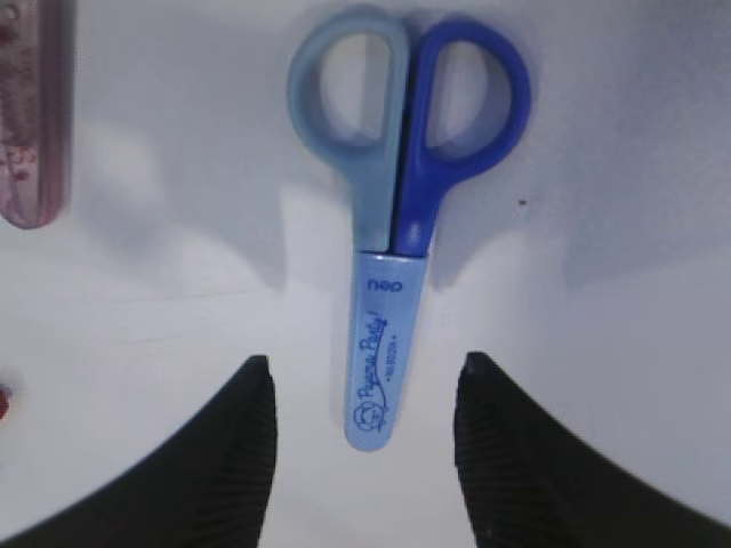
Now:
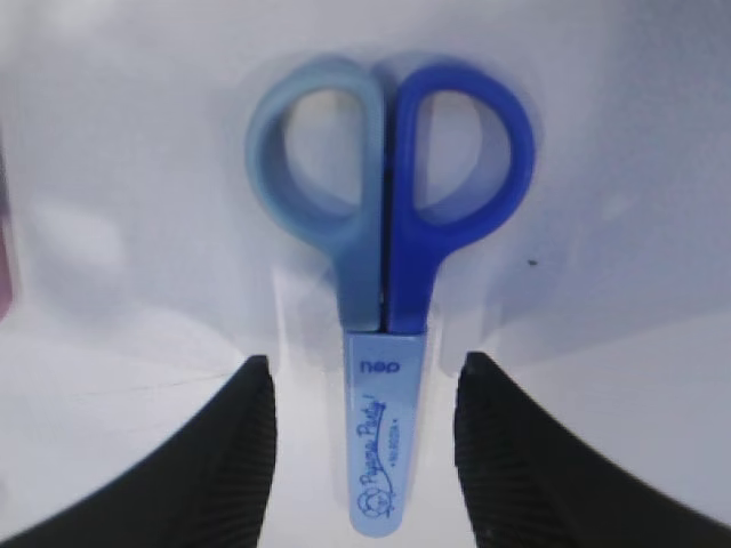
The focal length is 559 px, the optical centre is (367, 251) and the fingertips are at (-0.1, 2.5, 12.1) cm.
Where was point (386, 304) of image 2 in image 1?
[395, 228]
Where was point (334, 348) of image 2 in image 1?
[345, 266]
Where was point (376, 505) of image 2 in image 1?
[370, 418]
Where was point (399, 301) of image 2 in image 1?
[406, 227]
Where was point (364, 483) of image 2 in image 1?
[361, 396]
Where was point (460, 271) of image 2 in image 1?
[463, 205]
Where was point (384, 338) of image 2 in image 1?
[391, 259]
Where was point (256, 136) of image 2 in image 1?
[298, 70]
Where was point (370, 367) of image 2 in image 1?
[376, 285]
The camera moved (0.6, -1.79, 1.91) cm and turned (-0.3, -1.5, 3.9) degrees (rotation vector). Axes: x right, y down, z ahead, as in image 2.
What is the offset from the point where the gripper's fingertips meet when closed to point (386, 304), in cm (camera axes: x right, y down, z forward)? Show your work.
In image 1: (395, 228)
Lens distortion: small
Corrected for the turn = (395, 228) rotated by (0.3, 1.5, -3.9) degrees = (408, 223)
Disparity in y = 223 - 304 = -81 px
Pixels from centre = 223 - 251 = -28 px
Depth = (focal length * move down - pixels from centre * move ahead) / disparity = (559 * (-1.79) - (-28) * 1.91) / (-81) = (-1000.61 - (-53.48)) / (-81) = -947.13 / (-81) = 11.7 cm
Right of the camera = (x - centre x) * depth / focal length = (386 - 367) * 11.7 / 559 = 0.4 cm
Down from the camera = (y - centre y) * depth / focal length = (304 - 251) * 11.7 / 559 = 1.1 cm
From the fingertips = (right, down, depth) - fingertips = (0.4, 1.1, 11.7) - (-0.1, 2.5, 12.1) = (0.5, -1.4, -0.4) cm
Is that point where the fingertips would close? maybe
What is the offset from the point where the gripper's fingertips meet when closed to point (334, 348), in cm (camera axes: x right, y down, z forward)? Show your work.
In image 1: (345, 266)
Lens distortion: small
Corrected for the turn = (345, 266) rotated by (0.3, 1.5, -3.9) degrees = (361, 264)
Disparity in y = 264 - 348 = -84 px
Pixels from centre = 264 - 251 = 13 px
Depth = (focal length * move down - pixels from centre * move ahead) / disparity = (559 * (-1.79) - 13 * 1.91) / (-84) = (-1000.61 - 24.83) / (-84) = -1025.44 / (-84) = 12.2 cm
Right of the camera = (x - centre x) * depth / focal length = (334 - 367) * 12.2 / 559 = -0.7 cm
Down from the camera = (y - centre y) * depth / focal length = (348 - 251) * 12.2 / 559 = 2.1 cm
From the fingertips = (right, down, depth) - fingertips = (-0.7, 2.1, 12.2) - (-0.1, 2.5, 12.1) = (-0.6, -0.4, 0.1) cm
Is that point where the fingertips would close? yes
